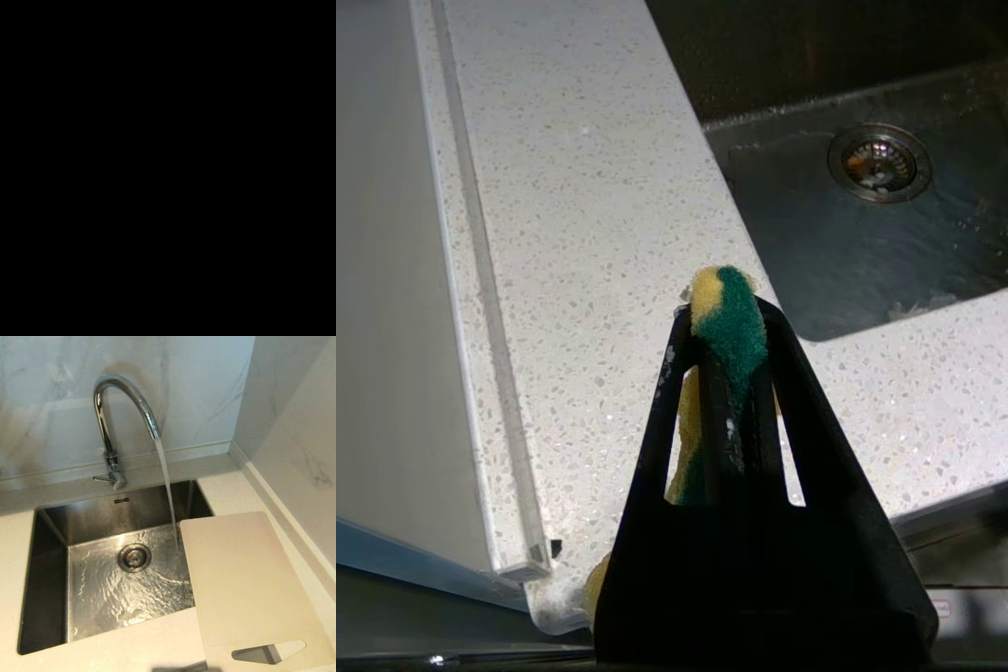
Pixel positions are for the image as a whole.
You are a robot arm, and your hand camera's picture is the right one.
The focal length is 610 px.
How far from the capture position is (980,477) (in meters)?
0.306

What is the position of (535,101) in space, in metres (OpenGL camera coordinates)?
(-0.098, 0.169, -0.439)

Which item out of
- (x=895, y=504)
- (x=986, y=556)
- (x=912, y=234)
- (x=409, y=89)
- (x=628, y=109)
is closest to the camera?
(x=895, y=504)

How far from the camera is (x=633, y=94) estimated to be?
446mm

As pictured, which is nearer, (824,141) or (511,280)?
(511,280)

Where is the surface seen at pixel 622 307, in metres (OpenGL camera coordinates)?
(-0.029, 0.017, -0.359)

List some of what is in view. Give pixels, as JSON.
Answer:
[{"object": "green-and-yellow sponge", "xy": [732, 323]}]

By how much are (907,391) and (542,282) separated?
0.219 m

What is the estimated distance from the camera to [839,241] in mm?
649

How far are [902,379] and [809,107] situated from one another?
50.8 cm

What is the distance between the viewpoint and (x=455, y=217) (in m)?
0.334

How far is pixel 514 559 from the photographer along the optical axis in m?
0.251

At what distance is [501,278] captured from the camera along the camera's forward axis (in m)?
0.368

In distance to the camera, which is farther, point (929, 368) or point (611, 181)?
point (611, 181)

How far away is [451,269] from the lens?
0.317 metres

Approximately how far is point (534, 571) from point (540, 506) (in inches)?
1.68

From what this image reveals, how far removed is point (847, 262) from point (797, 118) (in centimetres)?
21.2

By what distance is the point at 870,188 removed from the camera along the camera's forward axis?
68.5 centimetres
